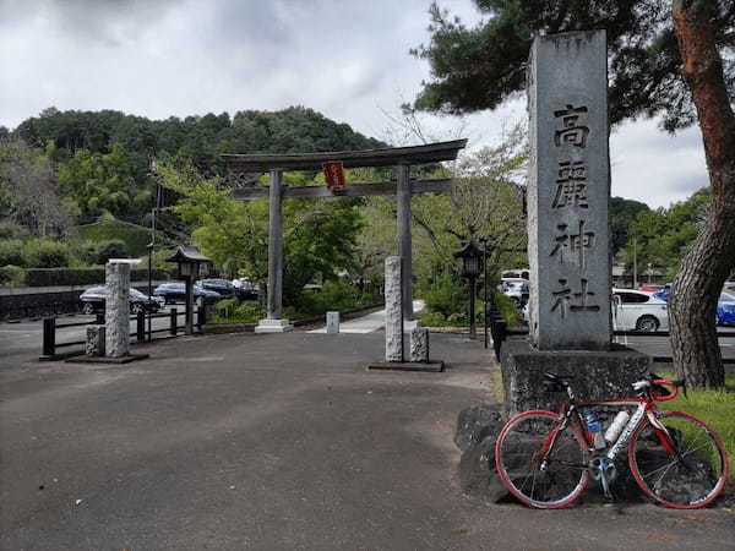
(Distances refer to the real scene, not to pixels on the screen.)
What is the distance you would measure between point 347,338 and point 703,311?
995cm

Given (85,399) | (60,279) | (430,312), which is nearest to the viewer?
(85,399)

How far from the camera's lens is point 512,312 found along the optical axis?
1945 cm

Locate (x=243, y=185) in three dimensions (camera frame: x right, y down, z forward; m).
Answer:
(-5.57, -4.04, 23.61)

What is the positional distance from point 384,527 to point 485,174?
17.4 m

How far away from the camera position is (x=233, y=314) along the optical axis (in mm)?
19859

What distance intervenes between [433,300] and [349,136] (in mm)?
26127

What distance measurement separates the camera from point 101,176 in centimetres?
6469

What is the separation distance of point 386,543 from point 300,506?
866 mm

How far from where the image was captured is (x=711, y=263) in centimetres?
684

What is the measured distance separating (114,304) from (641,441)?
10590mm

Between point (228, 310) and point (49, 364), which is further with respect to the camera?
point (228, 310)

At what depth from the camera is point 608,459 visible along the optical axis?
406cm

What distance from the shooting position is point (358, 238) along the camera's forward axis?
89.9 feet

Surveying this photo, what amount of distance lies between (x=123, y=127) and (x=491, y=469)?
81659mm

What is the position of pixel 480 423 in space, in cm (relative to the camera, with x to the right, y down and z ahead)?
(118, 153, 548)

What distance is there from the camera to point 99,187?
6303cm

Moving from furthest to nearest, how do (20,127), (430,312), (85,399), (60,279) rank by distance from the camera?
(20,127) → (60,279) → (430,312) → (85,399)

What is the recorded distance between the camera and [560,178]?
5199 millimetres

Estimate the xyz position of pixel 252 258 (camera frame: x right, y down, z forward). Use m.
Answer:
(-4.32, -0.62, 19.84)

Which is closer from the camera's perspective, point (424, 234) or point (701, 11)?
point (701, 11)

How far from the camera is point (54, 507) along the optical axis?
13.3ft

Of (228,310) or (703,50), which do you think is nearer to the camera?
(703,50)
